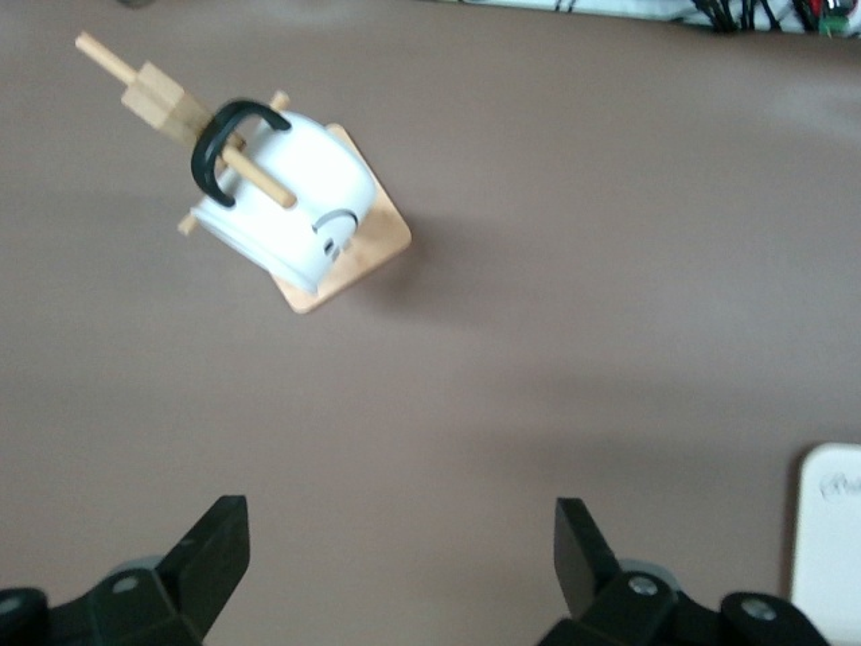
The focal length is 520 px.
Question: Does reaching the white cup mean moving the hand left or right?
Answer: left

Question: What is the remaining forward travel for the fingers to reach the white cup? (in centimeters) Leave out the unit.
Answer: 16.2

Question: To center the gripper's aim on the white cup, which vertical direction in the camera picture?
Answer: up

